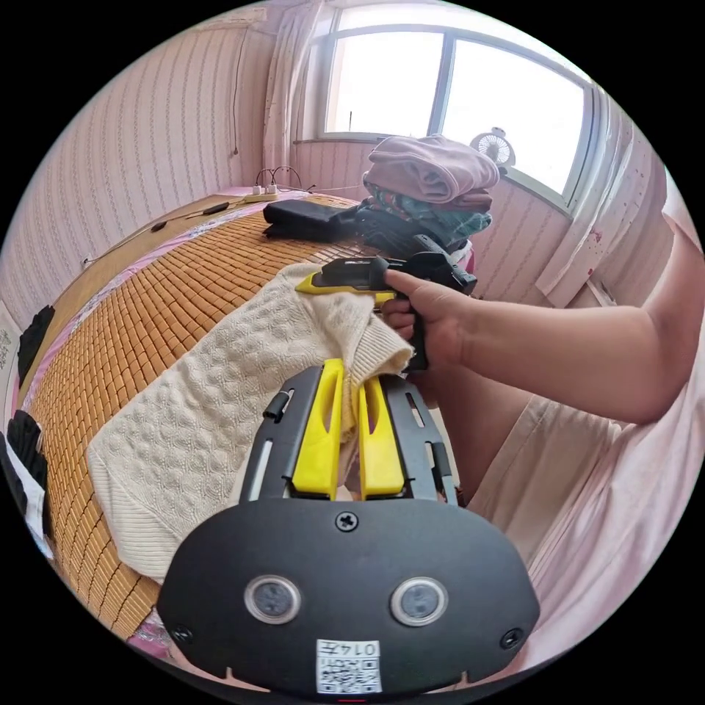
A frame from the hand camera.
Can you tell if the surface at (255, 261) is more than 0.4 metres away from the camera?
yes
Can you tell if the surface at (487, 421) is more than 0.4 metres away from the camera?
no
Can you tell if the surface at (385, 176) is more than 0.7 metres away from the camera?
no
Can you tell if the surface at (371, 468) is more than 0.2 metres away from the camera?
no
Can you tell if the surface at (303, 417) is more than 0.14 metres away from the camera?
no
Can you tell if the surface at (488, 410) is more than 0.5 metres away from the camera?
no
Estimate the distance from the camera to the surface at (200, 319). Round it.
approximately 0.34 metres
